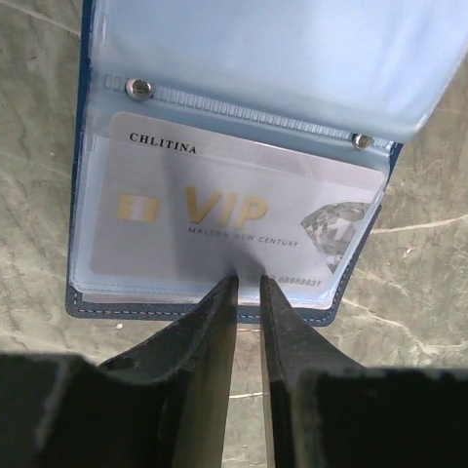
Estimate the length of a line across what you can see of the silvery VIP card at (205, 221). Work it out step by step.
Physical size ≈ 8.5 cm
Edge pixels: (100, 197), (348, 255)
Apparent size = √((348 - 100)² + (255 - 197)²) = 255 px
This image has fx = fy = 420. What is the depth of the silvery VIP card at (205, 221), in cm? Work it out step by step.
Depth = focal length × physical size / apparent size = 420 × 8.5 / 255 = 14.0 cm
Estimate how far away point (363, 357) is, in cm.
19.6
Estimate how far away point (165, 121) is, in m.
0.115
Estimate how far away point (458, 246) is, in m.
0.181
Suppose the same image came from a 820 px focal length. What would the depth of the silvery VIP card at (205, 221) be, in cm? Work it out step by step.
Depth = focal length × physical size / apparent size = 820 × 8.5 / 255 = 27.3 cm
